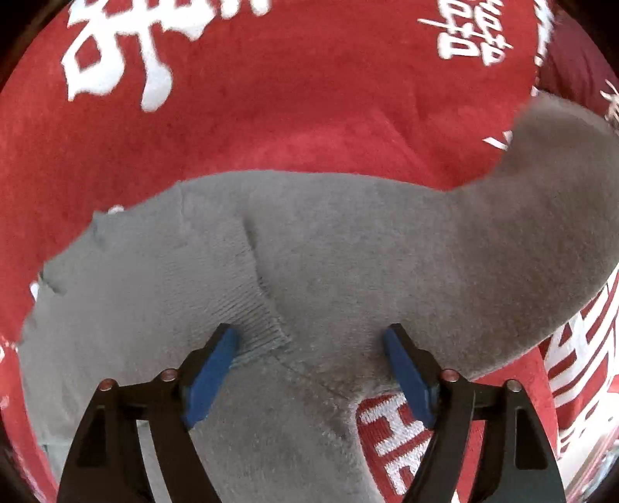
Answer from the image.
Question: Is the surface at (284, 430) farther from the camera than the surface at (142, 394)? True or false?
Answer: true

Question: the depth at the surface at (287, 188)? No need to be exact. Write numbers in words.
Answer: sixteen centimetres

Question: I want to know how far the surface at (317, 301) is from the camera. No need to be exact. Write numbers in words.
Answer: fourteen centimetres

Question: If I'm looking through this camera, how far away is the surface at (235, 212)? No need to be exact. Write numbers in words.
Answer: sixteen centimetres

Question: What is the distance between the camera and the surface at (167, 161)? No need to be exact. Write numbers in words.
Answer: eighteen centimetres

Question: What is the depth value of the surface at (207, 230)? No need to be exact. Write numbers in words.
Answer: sixteen centimetres

